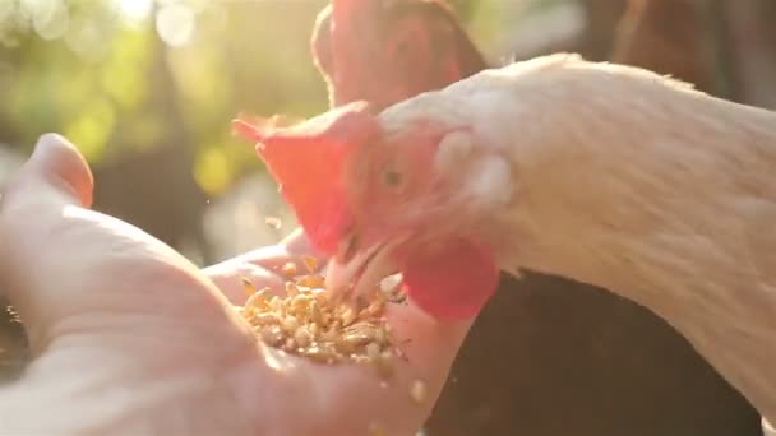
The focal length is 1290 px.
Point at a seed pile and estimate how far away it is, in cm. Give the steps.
Location: (322, 321)
Endpoints: (248, 298), (397, 349)
Size in the image = sqrt((397 - 248)^2 + (349 - 298)^2) = 157 px
True size ≈ 5.5 cm
Distance from the camera = focal length * true size / size in the image = 1290 * 5.5 / 157 = 45.2 cm
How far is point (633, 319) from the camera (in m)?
0.53
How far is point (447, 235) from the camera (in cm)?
40.6
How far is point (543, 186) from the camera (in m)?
0.39
